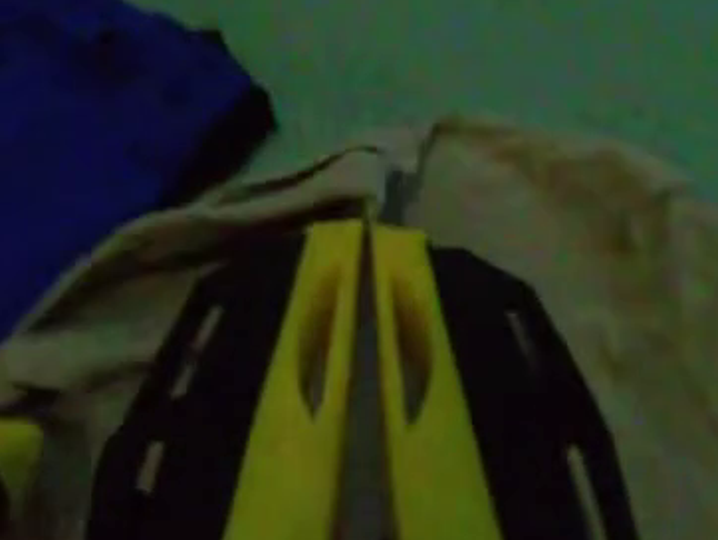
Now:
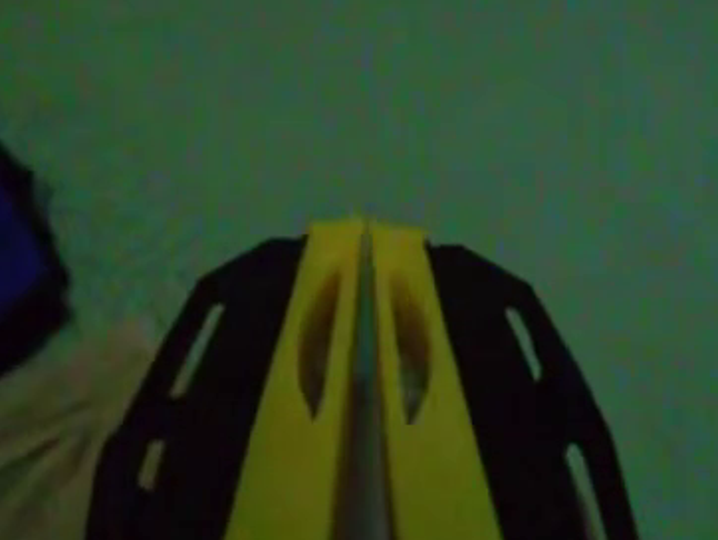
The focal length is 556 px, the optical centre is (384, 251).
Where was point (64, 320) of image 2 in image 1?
[269, 130]
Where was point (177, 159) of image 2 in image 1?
[349, 9]
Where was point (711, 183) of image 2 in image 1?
out of view
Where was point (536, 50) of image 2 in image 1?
out of view
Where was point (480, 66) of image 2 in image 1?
out of view
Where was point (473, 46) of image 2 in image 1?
out of view
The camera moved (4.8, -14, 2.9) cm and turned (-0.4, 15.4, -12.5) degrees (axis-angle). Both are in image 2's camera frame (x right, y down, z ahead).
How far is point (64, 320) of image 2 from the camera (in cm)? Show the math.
Match in image 1: (269, 130)
Lens distortion: too large to triangulate
Depth ≈ 29.5 cm
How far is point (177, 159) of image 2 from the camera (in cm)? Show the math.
Match in image 1: (349, 9)
Lens distortion: too large to triangulate
Depth ≈ 36.0 cm
